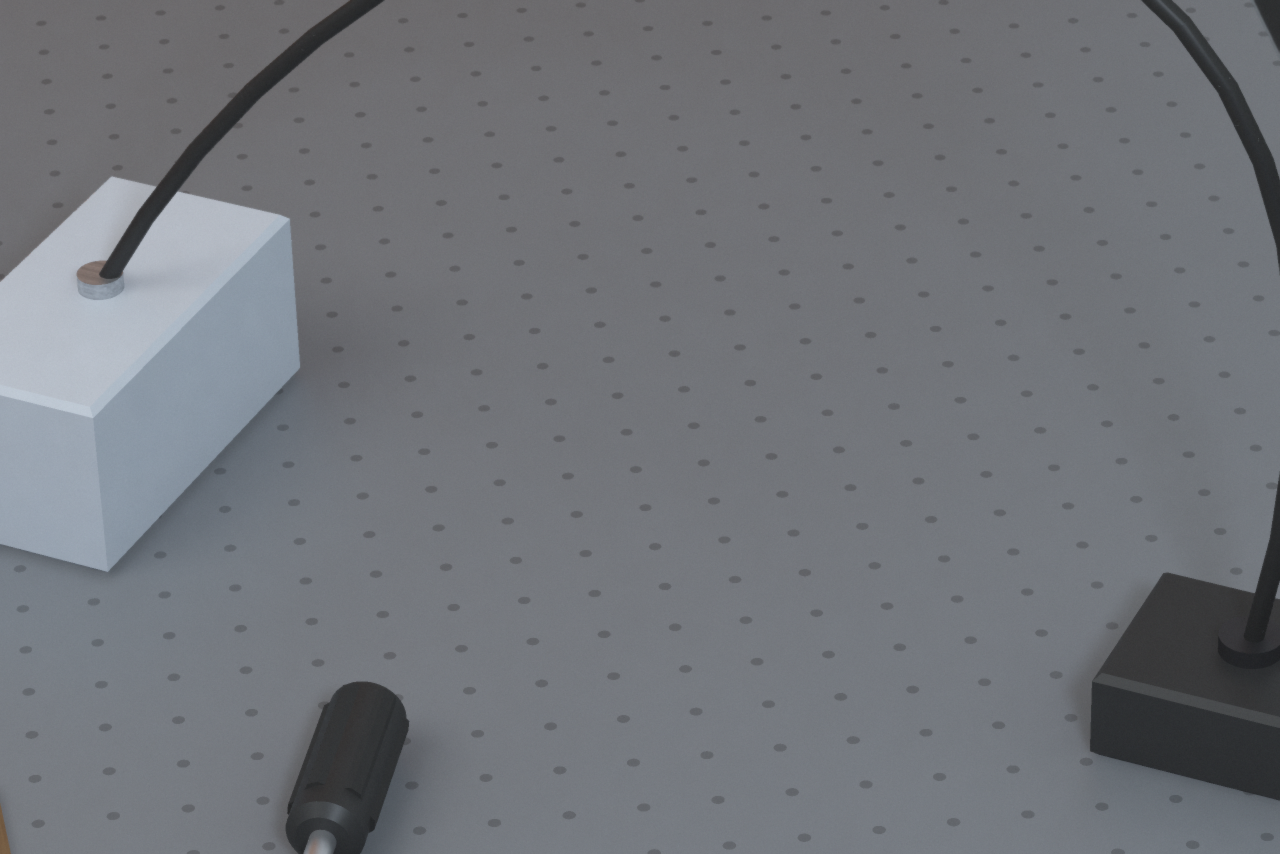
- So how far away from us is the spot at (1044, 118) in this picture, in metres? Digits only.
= 1.7
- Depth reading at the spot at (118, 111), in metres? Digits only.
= 1.7
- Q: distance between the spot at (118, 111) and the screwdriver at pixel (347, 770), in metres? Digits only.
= 0.4
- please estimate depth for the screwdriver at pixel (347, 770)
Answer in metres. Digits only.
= 1.4
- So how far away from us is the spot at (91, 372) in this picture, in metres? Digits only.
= 1.5
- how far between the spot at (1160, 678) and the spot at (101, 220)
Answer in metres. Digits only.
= 0.4
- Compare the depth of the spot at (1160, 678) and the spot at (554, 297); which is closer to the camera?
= spot at (1160, 678)
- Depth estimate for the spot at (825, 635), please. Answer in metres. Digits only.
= 1.4
